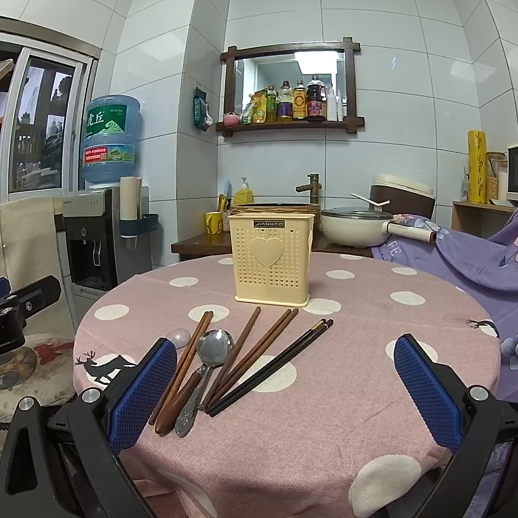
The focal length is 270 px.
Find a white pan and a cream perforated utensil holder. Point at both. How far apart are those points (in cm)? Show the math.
White pan: at (346, 227), depth ≈ 92.7 cm
Cream perforated utensil holder: at (270, 245), depth ≈ 44.7 cm
Gap in the image plane ≈ 25.3 cm
Depth gap = 92.7 − 44.7 = 48.0 cm
Distance = √(gap in the image plane² + depth gap²) = √(25.3² + 48.0²) = 54.3 cm
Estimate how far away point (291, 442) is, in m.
0.186
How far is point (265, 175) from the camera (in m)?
1.379
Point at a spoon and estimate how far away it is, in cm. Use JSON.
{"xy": [214, 346], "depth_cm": 30.4}
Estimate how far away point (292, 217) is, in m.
0.427
